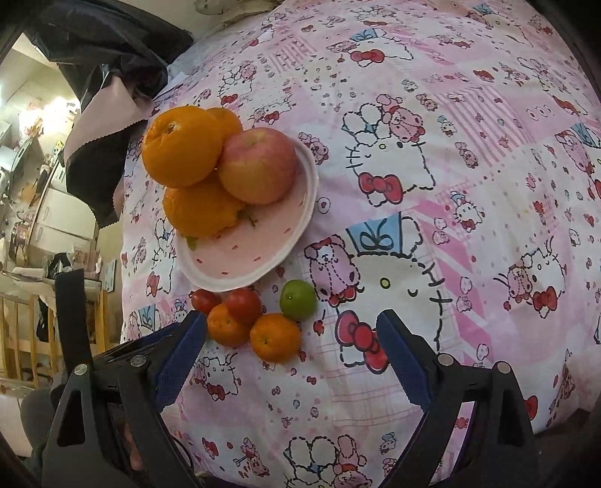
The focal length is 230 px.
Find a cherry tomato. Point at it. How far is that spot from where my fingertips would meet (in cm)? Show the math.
Where the fingertips would meet: pixel (293, 313), depth ≈ 12.9 cm
Cherry tomato: pixel (245, 305), depth ≈ 18.9 cm
Ahead = object depth − fingertip depth = 18.9 − 12.9 = 6.0 cm
Right of the fingertips ≈ -4.0 cm
Down from the fingertips ≈ 1.1 cm
Distance = √(ahead² + right² + down²) = √(6.0² + (-4.0)² + 1.1²) = 7.3 cm
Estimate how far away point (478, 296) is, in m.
0.132
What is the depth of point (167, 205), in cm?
23.0
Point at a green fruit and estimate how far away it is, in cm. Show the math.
Pixel: (297, 298)
Edge pixels: (293, 320), (303, 280)
Size in the image = √((303 − 293)² + (320 − 280)²) = 41 px
True size ≈ 3.5 cm
Depth = focal length × true size / size in the image = 230 × 3.5 / 41 = 19.6 cm
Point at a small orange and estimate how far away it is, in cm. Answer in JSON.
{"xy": [276, 339], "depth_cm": 17.9}
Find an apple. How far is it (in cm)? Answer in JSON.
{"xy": [257, 165], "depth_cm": 19.3}
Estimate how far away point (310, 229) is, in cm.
22.2
